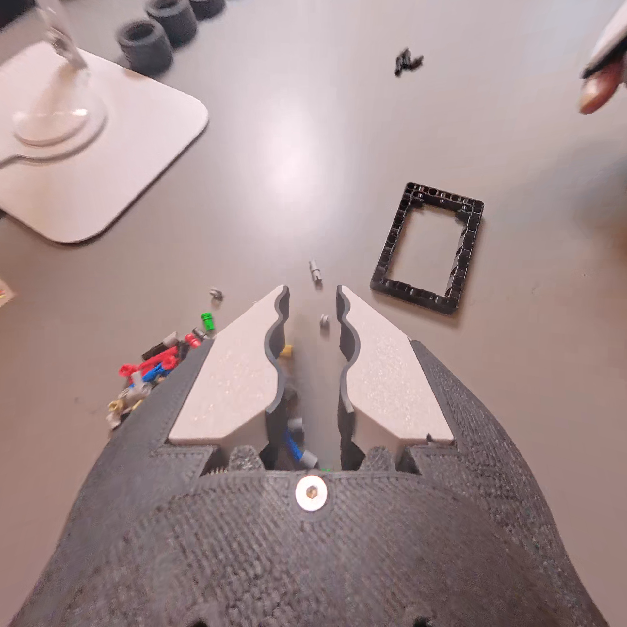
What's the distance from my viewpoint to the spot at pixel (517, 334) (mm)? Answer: Roughly 163 mm
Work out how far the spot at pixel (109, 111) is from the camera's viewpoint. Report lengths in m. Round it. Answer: Roughly 0.23 m
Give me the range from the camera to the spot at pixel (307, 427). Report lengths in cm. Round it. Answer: Roughly 15 cm
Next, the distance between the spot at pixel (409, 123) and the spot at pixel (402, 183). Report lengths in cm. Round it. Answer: Roughly 6 cm
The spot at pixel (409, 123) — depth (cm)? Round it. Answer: Roughly 22 cm
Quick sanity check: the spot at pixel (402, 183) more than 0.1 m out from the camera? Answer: Yes
